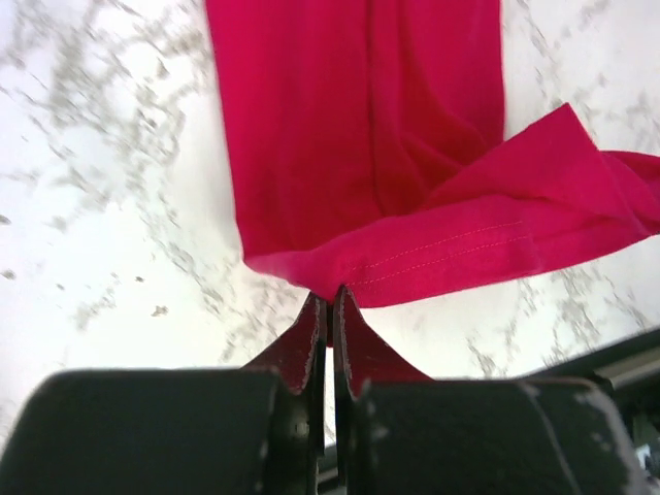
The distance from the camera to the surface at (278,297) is 11 inches.
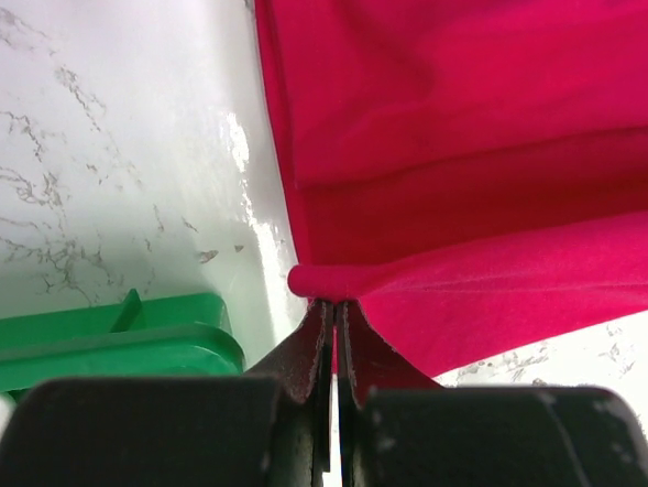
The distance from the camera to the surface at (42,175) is 7 inches.
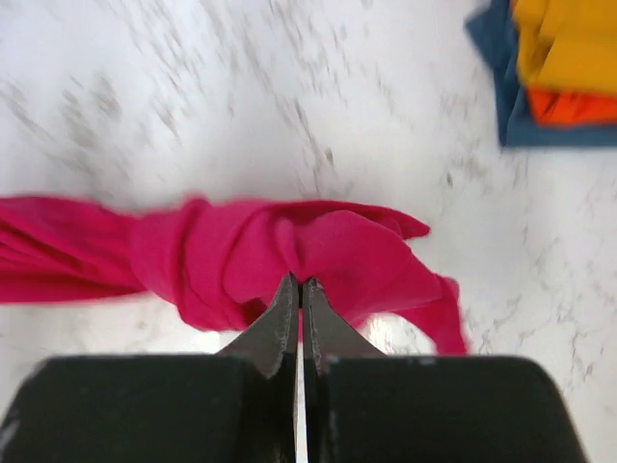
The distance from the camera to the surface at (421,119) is 16 inches.
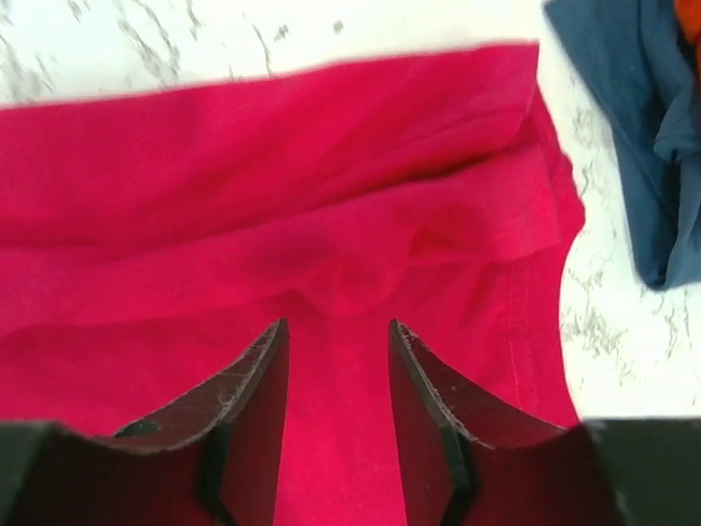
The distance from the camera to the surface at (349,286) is 8 inches.
